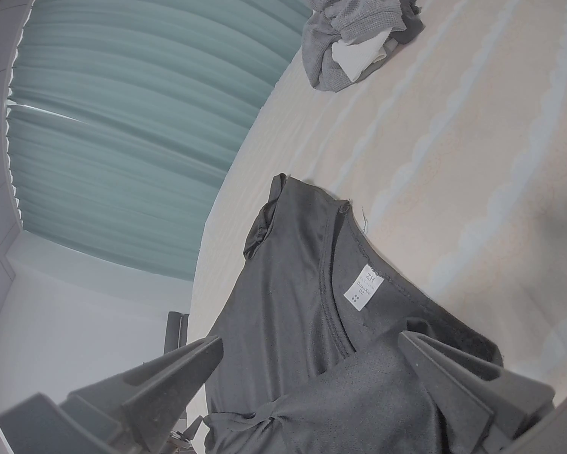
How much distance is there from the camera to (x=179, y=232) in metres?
1.97

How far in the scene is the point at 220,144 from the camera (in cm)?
149.2

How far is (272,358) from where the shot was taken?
0.695 ft

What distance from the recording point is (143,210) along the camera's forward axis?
1719mm

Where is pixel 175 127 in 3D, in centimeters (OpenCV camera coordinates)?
(-83.5, -76.1, 132.8)

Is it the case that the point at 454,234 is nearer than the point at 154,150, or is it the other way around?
the point at 454,234

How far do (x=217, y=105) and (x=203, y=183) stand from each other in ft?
2.19

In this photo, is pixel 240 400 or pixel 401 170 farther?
pixel 240 400

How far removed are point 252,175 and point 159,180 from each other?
1.42m

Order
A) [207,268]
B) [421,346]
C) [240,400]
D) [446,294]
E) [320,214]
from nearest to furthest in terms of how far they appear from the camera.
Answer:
[421,346] < [446,294] < [320,214] < [240,400] < [207,268]

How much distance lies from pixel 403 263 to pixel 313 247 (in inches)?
3.96

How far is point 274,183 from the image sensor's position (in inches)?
14.29

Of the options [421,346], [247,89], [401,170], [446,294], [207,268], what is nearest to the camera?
[421,346]

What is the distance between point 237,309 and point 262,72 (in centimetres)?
152.5

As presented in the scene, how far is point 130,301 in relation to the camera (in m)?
1.89

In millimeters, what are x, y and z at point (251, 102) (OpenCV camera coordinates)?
(-258, -929, 1336)

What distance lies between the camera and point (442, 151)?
0.382ft

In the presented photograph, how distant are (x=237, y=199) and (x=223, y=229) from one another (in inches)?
5.80

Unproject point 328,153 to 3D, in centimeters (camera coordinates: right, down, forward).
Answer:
(6.0, -10.1, 25.5)

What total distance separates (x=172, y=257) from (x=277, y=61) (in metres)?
2.21

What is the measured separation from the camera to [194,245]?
83.53 inches

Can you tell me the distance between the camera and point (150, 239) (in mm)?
1940

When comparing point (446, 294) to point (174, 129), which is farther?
point (174, 129)
